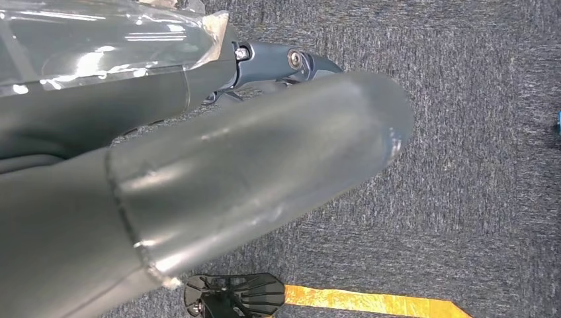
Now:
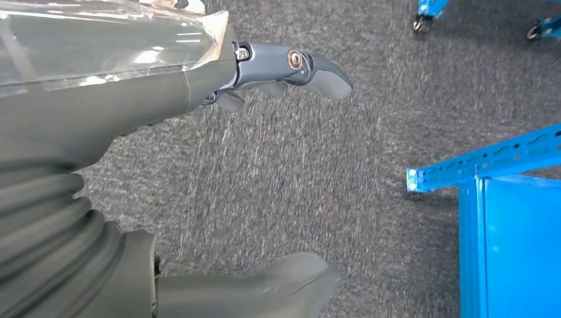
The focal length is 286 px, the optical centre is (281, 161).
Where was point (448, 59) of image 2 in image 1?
out of view
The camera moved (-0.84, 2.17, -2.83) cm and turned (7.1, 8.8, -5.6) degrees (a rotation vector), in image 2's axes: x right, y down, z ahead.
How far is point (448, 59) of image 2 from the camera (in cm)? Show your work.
In image 1: out of view, so can't triangulate
Depth ≈ 83.1 cm
